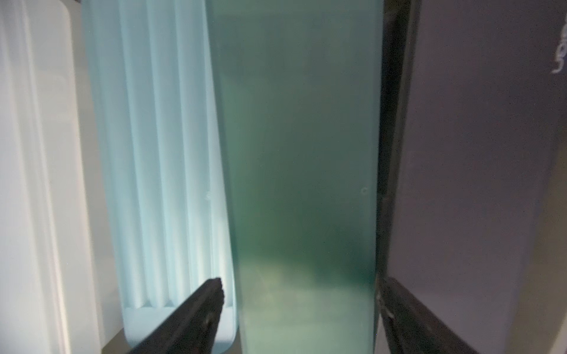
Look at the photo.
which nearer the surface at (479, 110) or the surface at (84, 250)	The surface at (479, 110)
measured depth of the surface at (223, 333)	0.131 m
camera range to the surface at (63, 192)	0.111 m
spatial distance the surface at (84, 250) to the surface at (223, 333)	0.097 m
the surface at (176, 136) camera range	0.114 m
